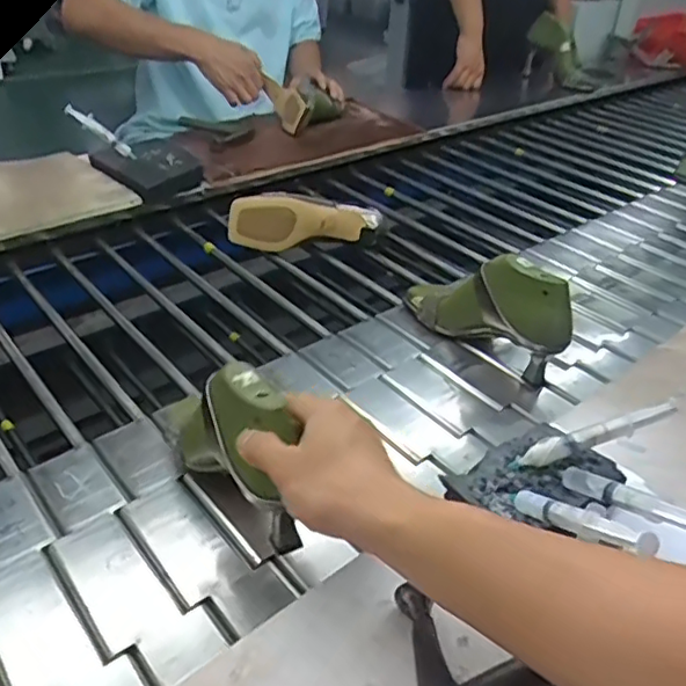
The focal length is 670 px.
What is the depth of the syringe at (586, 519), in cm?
44.8
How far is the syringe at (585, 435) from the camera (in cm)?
54.0
